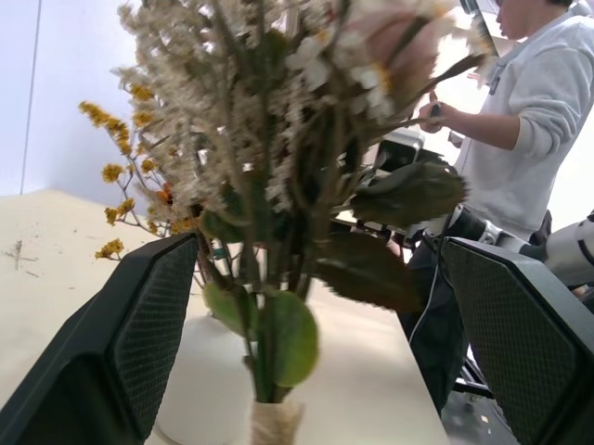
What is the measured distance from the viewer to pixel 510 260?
0.077 m

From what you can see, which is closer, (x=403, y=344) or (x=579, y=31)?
(x=403, y=344)

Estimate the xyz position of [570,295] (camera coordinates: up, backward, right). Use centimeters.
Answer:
(-1.4, -6.9, 5.2)

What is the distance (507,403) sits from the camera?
0.073 meters

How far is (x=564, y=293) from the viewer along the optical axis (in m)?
0.069

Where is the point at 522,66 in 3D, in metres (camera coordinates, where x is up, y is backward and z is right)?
(0.442, -1.015, 0.635)

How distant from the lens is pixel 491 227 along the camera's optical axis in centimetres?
48.4

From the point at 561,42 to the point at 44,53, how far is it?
1.206 metres

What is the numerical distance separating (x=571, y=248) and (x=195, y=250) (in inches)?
18.65

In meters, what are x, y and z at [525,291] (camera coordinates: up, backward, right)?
(-0.013, -0.069, 0.044)

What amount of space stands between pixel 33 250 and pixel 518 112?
1.175 metres

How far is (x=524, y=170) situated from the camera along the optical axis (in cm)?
103.6

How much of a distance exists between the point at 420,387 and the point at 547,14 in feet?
3.650

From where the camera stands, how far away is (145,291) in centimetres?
6.9

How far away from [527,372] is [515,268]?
20 millimetres

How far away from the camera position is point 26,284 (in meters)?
0.441

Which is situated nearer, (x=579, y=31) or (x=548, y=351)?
(x=548, y=351)

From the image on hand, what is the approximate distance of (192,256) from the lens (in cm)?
10.0

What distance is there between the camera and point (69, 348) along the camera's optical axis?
0.057 metres

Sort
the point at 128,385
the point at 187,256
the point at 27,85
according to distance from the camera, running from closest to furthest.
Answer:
the point at 128,385, the point at 187,256, the point at 27,85

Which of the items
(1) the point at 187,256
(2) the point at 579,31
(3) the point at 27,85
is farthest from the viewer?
(2) the point at 579,31

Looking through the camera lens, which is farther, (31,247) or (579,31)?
(579,31)
